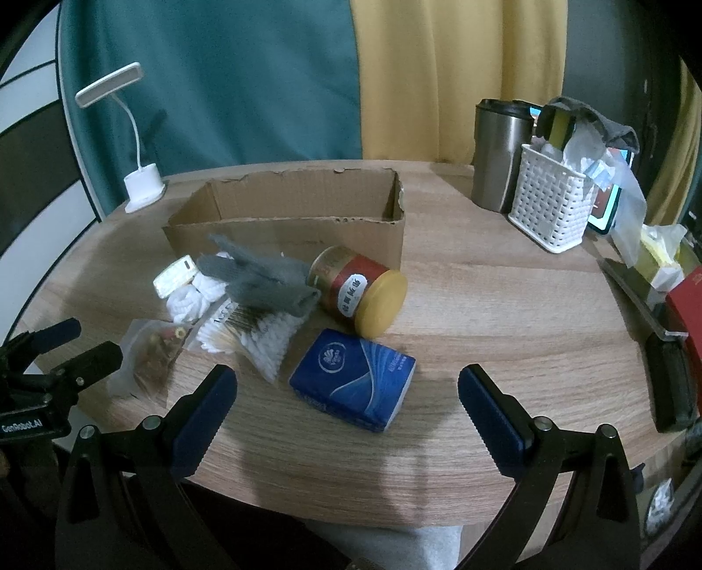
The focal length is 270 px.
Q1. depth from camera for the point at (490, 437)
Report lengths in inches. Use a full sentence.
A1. The point at (490, 437) is at a depth of 2.8 in.

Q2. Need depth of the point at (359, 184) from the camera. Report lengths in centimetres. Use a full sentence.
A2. Seen from the camera, the point at (359, 184) lies at a depth of 31.4 cm.

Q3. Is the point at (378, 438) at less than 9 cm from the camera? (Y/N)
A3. N

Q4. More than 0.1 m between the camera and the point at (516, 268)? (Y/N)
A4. Y

